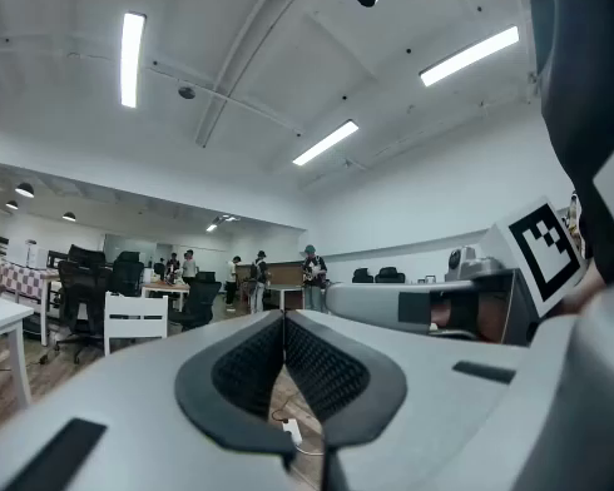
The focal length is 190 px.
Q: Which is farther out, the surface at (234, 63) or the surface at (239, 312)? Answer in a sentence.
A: The surface at (239, 312) sits farther back.
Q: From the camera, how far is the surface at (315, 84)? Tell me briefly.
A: Estimated at 2.02 m.
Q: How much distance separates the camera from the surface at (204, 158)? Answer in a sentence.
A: It's roughly 3.00 m from the lens.
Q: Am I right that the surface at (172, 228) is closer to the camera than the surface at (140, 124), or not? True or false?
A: false
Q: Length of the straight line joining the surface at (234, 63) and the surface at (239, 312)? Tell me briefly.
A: Somewhere around 5.09 m.
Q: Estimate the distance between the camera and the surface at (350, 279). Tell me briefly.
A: Maybe 3.78 m.
